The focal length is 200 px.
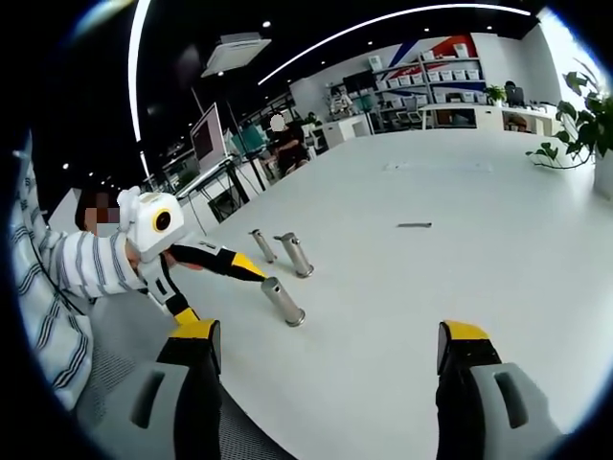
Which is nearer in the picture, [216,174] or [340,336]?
[340,336]

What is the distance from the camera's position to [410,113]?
3.735 meters

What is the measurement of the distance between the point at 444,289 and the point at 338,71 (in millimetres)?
6198

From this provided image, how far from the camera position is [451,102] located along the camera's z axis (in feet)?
10.501

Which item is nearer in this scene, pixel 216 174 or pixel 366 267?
pixel 366 267

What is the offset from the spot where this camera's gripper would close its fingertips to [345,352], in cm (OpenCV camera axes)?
(2.0, 5.1, 4.5)

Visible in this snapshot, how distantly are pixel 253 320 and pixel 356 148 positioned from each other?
0.831 m

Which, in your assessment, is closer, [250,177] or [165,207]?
[165,207]

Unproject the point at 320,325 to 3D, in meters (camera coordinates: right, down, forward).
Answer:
(0.000, 0.099, 0.206)

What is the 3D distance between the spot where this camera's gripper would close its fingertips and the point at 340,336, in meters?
0.076

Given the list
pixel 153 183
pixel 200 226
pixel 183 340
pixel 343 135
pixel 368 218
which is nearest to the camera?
pixel 183 340

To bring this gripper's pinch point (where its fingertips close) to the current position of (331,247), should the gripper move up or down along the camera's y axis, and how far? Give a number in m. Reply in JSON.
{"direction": "up", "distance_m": 0.041}

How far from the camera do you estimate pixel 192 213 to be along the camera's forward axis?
66.60 inches

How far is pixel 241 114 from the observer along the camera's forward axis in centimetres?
173.9

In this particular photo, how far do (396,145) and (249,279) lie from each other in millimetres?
742

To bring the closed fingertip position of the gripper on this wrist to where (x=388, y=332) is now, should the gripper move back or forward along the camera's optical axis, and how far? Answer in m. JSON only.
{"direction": "forward", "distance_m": 0.046}

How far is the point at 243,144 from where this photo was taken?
176.7 cm

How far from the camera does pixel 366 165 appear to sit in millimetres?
597

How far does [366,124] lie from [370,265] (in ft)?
13.466

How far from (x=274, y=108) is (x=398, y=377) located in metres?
6.368

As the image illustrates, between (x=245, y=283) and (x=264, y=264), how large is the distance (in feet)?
0.154

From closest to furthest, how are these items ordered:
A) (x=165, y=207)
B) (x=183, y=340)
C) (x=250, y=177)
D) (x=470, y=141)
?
(x=183, y=340) → (x=165, y=207) → (x=470, y=141) → (x=250, y=177)

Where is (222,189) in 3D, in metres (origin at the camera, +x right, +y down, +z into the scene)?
(-1.005, -0.466, 1.887)

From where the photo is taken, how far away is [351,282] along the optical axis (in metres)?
0.243

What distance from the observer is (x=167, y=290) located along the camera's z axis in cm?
16.3

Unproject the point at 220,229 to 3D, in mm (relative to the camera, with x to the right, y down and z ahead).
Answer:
(-310, -15, 579)

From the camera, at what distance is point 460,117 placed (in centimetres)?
319.1
